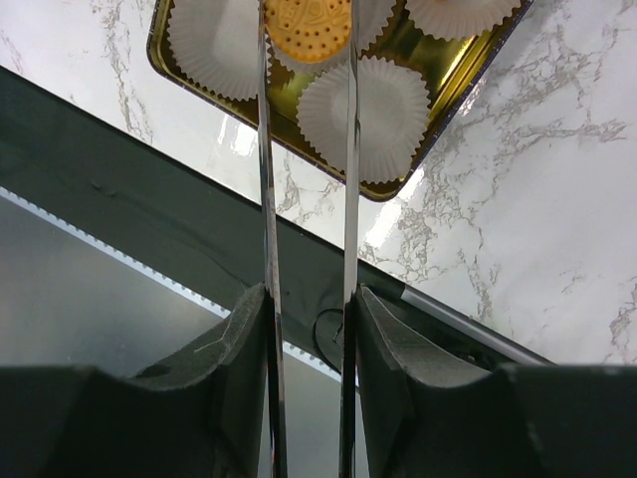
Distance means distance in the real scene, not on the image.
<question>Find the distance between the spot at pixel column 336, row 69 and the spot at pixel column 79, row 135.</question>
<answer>24.0 cm.</answer>
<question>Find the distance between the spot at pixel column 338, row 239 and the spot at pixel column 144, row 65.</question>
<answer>19.7 cm.</answer>
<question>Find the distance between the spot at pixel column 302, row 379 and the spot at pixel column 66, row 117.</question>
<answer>32.3 cm.</answer>
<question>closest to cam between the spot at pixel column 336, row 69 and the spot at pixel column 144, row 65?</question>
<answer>The spot at pixel column 336, row 69.</answer>
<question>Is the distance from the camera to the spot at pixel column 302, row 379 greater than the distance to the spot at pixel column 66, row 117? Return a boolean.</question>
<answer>True</answer>
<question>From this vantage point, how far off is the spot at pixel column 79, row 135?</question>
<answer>32.9 cm.</answer>
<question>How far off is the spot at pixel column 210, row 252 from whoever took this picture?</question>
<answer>34.8 cm.</answer>
